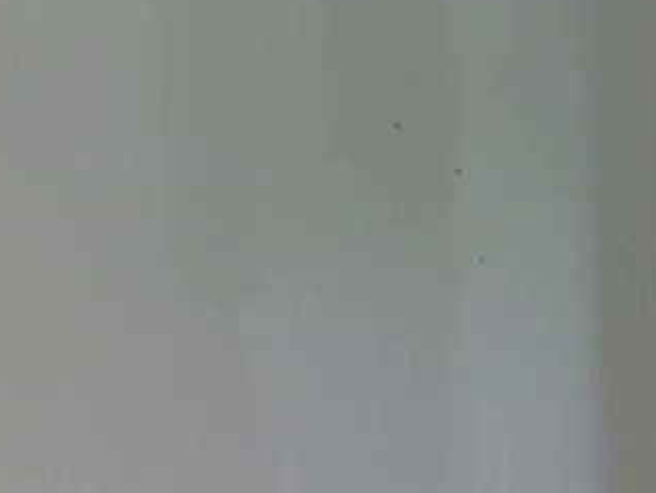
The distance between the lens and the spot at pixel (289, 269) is 9.0 inches.
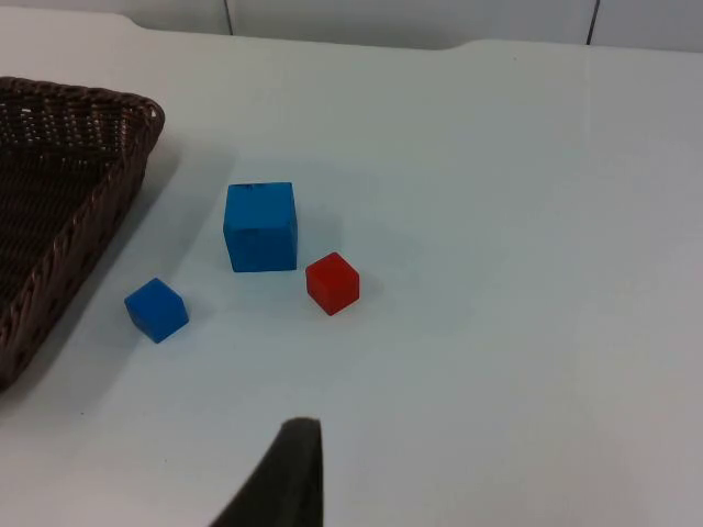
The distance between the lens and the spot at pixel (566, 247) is 20.6 inches.
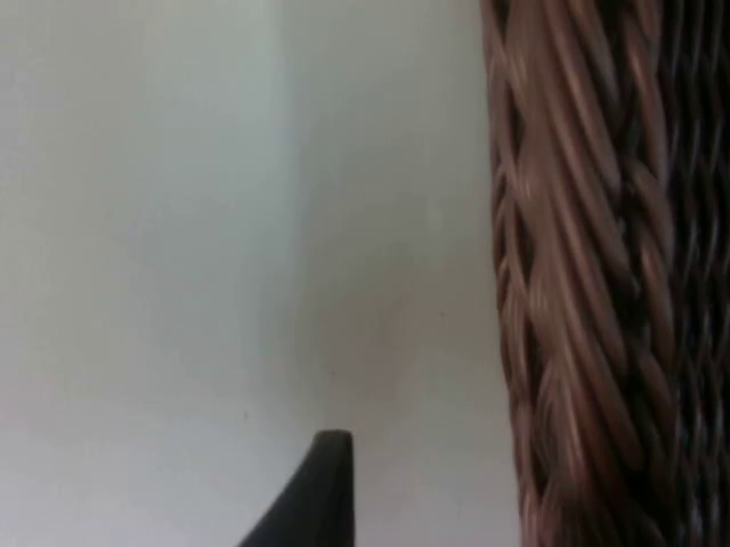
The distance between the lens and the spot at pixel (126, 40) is 5.3 inches.
